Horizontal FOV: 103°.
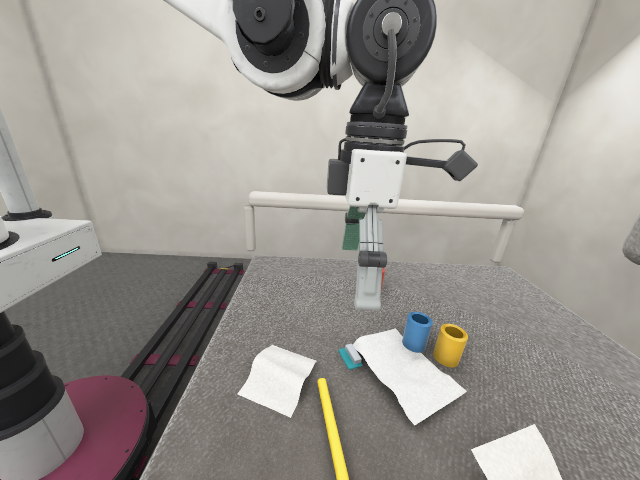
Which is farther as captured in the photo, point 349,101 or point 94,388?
point 349,101

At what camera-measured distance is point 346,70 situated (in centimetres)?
24.2

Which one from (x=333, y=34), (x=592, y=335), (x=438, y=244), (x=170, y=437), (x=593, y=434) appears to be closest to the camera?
(x=333, y=34)

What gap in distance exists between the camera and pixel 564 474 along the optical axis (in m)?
0.31

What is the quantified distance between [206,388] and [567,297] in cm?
233.5

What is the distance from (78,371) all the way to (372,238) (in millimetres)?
1664

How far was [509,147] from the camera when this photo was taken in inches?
79.15

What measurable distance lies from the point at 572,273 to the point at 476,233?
70.4cm

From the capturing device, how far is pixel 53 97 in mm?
1833

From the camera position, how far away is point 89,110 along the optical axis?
186.8 centimetres

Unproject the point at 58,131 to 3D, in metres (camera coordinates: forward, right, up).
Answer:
(1.884, -1.941, 0.805)

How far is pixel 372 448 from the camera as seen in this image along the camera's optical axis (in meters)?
0.33

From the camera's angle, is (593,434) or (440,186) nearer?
(593,434)

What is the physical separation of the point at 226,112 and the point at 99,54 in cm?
88.9

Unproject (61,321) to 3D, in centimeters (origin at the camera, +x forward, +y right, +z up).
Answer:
(150.1, -153.0, -48.2)

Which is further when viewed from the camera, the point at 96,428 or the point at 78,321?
the point at 78,321

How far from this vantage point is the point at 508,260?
2.29 m

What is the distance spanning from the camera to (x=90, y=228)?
2.106 ft

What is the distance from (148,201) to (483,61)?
9.120 ft

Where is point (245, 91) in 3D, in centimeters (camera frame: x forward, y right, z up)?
(183.5, -53.9, 107.4)

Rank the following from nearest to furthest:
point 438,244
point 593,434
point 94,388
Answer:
1. point 593,434
2. point 94,388
3. point 438,244

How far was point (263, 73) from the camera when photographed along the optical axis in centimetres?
23.2

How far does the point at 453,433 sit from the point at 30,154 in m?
2.66
